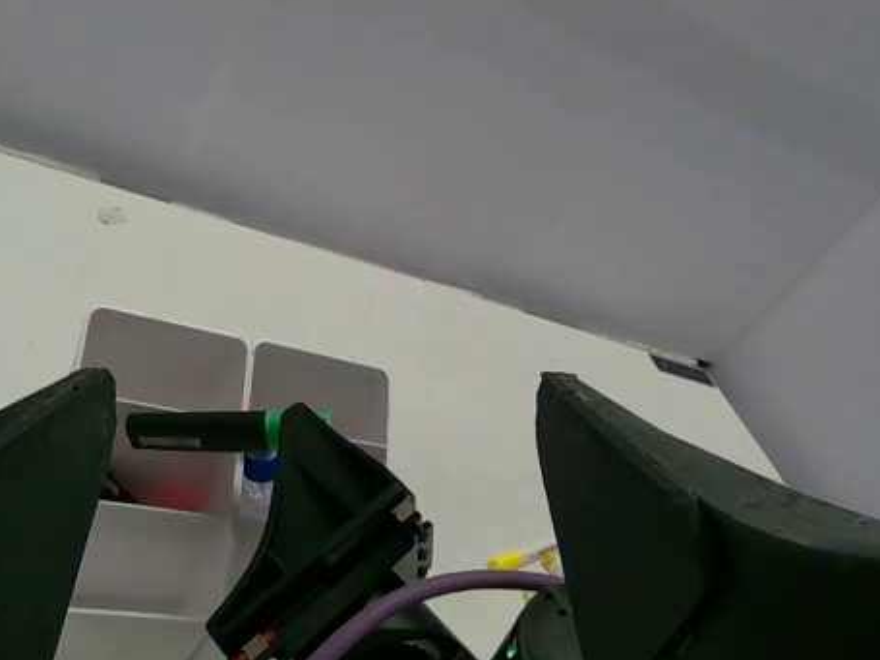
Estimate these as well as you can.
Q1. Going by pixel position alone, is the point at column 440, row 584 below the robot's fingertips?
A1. yes

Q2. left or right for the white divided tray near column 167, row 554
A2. left

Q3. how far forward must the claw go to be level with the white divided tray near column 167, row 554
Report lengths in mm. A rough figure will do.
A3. 74

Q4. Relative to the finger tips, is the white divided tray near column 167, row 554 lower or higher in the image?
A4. lower

